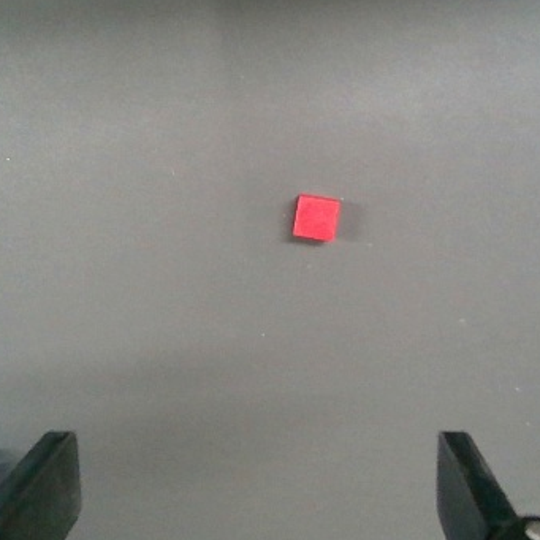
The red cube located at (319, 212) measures 3.9 centimeters across.
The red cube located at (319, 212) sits 54.7 centimeters from the camera.
